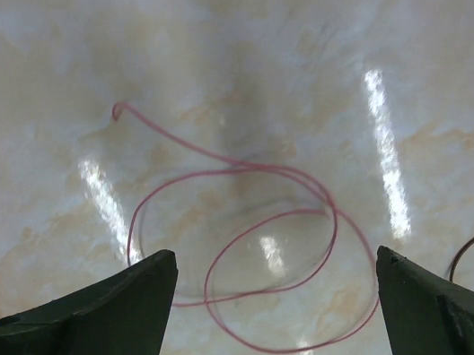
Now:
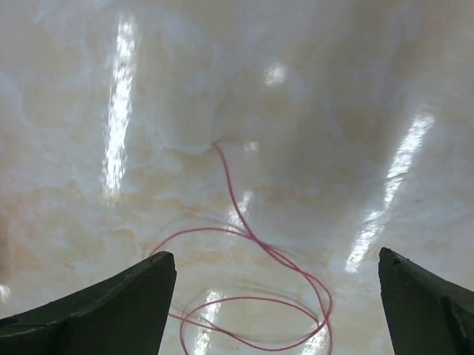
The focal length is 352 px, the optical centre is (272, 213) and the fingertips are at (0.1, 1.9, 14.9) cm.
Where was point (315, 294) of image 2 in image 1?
[305, 188]
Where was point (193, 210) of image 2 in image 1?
[141, 182]
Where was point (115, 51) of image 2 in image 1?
out of view
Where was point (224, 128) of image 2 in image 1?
[114, 84]
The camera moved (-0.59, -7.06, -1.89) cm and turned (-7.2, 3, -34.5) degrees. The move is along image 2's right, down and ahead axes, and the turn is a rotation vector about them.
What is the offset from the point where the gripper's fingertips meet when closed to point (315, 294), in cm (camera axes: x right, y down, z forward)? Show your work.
Same point in image 1: (305, 188)
Lens distortion: small
Without the rotation = (305, 188) rotated by (7.2, -3, 34.5) degrees = (309, 164)
Disparity in y = 164 − 294 = -130 px
Pixels from centre = 164 − 213 = -49 px
Depth = (focal length × move down − pixels from centre × move ahead) ÷ disparity = (352 × (-7.06) − (-49) × (-1.89)) ÷ (-130) = (-2485.12 − 92.61) ÷ (-130) = -2577.73 ÷ (-130) = 19.8 cm
Right of the camera = (x − centre x) × depth ÷ focal length = (315 − 272) × 19.8 ÷ 352 = 2.4 cm
Down from the camera = (y − centre y) × depth ÷ focal length = (294 − 213) × 19.8 ÷ 352 = 4.6 cm
Offset = (right, down, depth) − fingertips = (2.4, 4.6, 19.8) − (0.1, 1.9, 14.9) = (2.3, 2.7, 4.9) cm
Between the fingers? no
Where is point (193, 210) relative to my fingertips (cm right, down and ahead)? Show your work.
Same point in image 1: (141, 182)
Lens distortion: small
Without the rotation = (141, 182) rotated by (7.2, -3, 34.5) degrees = (172, 60)
Disparity in y = 60 − 210 = -150 px
Pixels from centre = 60 − 213 = -153 px
Depth = (focal length × move down − pixels from centre × move ahead) ÷ disparity = (352 × (-7.06) − (-153) × (-1.89)) ÷ (-150) = (-2485.12 − 289.17) ÷ (-150) = -2774.29 ÷ (-150) = 18.5 cm
Right of the camera = (x − centre x) × depth ÷ focal length = (193 − 272) × 18.5 ÷ 352 = -4.2 cm
Down from the camera = (y − centre y) × depth ÷ focal length = (210 − 213) × 18.5 ÷ 352 = -0.2 cm
Offset = (right, down, depth) − fingertips = (-4.2, -0.2, 18.5) − (0.1, 1.9, 14.9) = (-4.3, -2.1, 3.6) cm
Between the fingers? no
